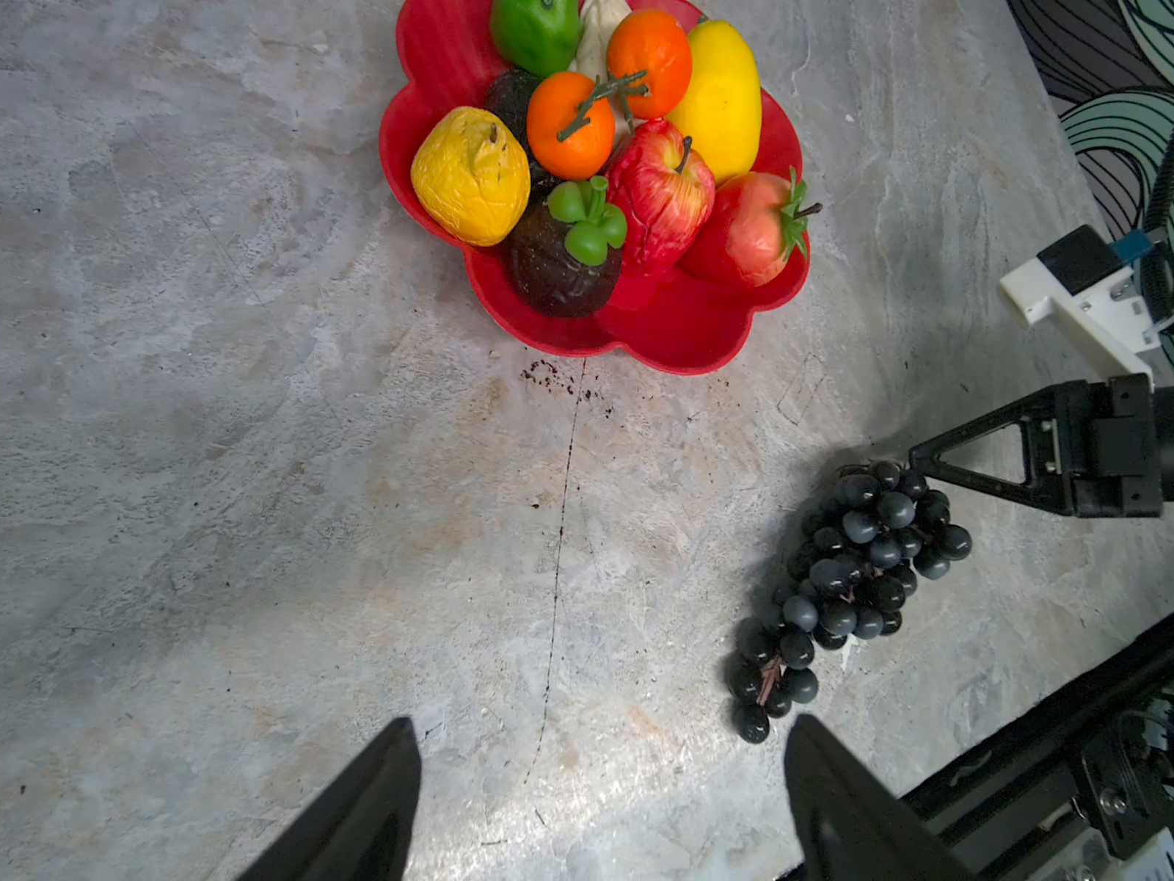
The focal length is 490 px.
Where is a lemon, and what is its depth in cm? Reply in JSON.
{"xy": [468, 163], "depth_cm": 21.7}
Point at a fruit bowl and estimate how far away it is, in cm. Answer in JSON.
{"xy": [679, 319], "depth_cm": 30.3}
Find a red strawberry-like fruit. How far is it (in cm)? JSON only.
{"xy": [752, 233], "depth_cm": 27.6}
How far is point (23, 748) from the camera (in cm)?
18.9
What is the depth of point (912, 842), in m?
0.063
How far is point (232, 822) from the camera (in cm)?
20.3
